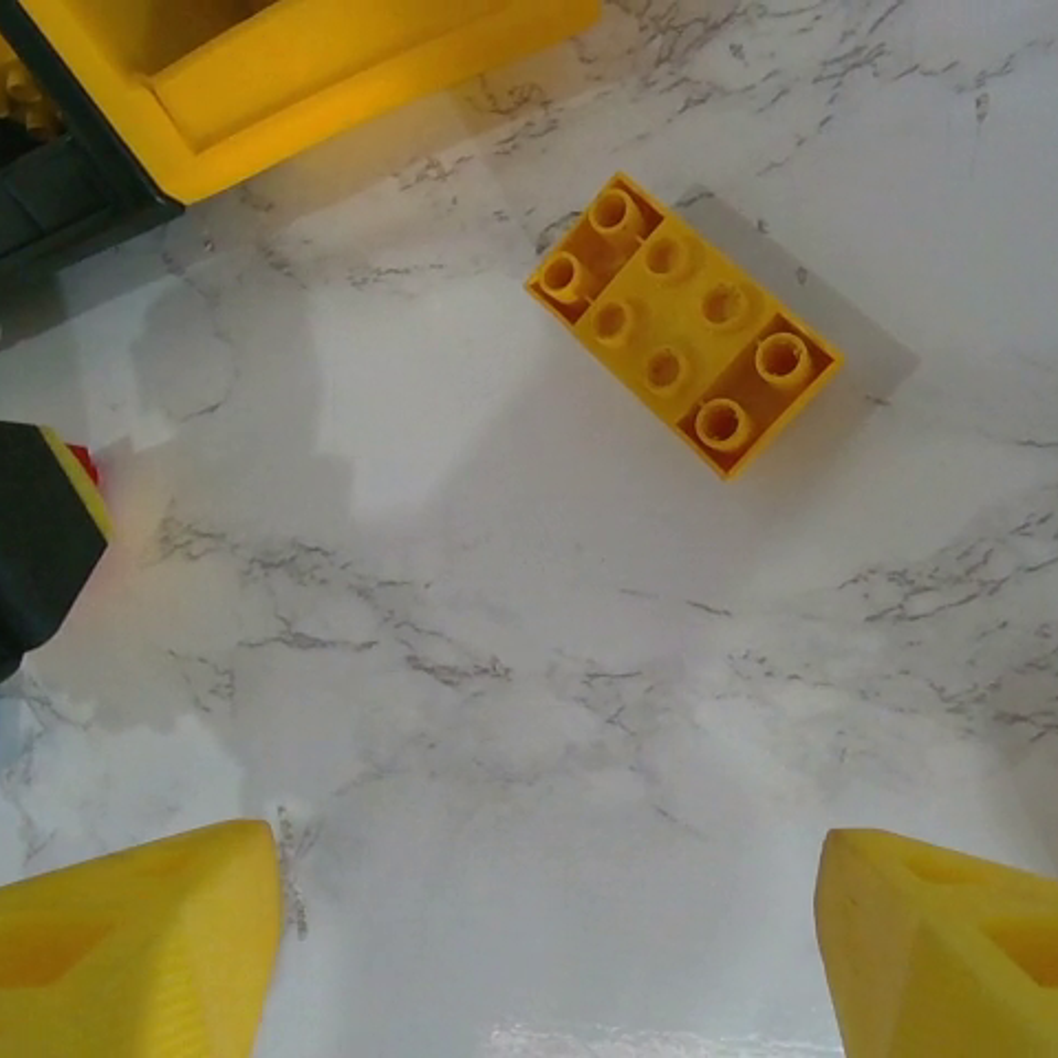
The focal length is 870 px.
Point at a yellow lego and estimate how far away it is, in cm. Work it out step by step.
Pixel: (688, 331)
Endpoints: (624, 383), (734, 265)
Apparent size = √((734 - 624)² + (383 - 265)²) = 161 px
Physical size ≈ 3.1 cm
Distance from the camera = focal length × physical size / apparent size = 870 × 3.1 / 161 = 16.8 cm
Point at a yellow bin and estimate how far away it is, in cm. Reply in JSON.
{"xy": [214, 87], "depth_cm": 20.1}
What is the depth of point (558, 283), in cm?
18.5
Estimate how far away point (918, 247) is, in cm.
17.2
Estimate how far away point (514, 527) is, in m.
0.207
